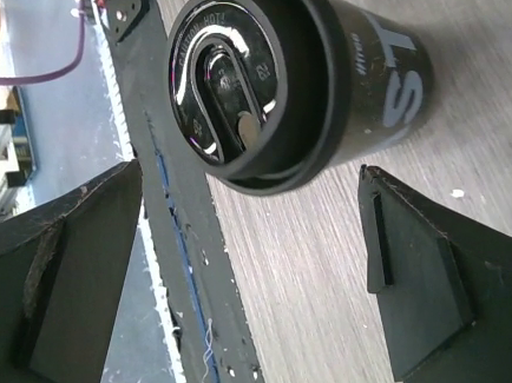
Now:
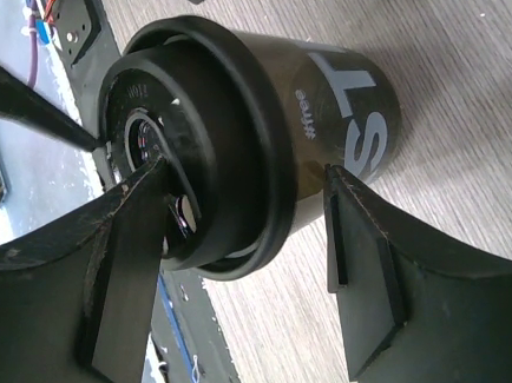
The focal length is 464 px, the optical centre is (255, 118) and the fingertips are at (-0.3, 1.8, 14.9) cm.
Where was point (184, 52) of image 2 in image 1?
out of view
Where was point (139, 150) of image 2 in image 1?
[206, 75]
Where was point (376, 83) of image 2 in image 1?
[416, 47]
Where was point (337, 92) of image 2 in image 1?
[385, 45]
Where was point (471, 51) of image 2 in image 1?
[496, 14]
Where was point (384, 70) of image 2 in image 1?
[421, 39]
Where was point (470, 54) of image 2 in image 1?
[495, 17]
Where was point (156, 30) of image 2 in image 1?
out of view
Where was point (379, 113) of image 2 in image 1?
[416, 73]
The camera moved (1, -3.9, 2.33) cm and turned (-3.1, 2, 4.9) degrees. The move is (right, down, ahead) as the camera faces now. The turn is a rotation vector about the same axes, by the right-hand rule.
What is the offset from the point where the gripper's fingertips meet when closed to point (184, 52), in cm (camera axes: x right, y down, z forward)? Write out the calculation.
In image 1: out of view, so can't triangulate
Depth ≈ 13.7 cm
Right of the camera = (x − centre x) × depth / focal length = (184 − 255) × 13.7 / 464 = -2.1 cm
Down from the camera = (y − centre y) × depth / focal length = (52 − 118) × 13.7 / 464 = -1.9 cm
Offset = (right, down, depth) − fingertips = (-2.1, -1.9, 13.7) − (-0.3, 1.8, 14.9) = (-1.8, -3.7, -1.2) cm
Would closing now pinch that exact spot? no
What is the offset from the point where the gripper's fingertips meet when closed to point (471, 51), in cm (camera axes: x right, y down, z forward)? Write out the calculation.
In image 1: (496, 14)
Lens distortion: small
Corrected for the turn = (496, 14) rotated by (3.1, -2, -4.9) degrees = (468, -30)
Parallax in y = -30 − 51 = -81 px
Pixels from centre = -30 − 118 = -148 px
Depth = (focal length × move down − pixels from centre × move ahead) / parallax = (464 × (-3.9) − (-148) × 2.33) / (-81) = (-1809.6 − (-344.84)) / (-81) = -1464.76 / (-81) = 18.1 cm
Right of the camera = (x − centre x) × depth / focal length = (471 − 255) × 18.1 / 464 = 8.4 cm
Down from the camera = (y − centre y) × depth / focal length = (51 − 118) × 18.1 / 464 = -2.6 cm
Offset = (right, down, depth) − fingertips = (8.4, -2.6, 18.1) − (-0.3, 1.8, 14.9) = (8.7, -4.4, 3.2) cm
Would closing now pinch that exact spot? no
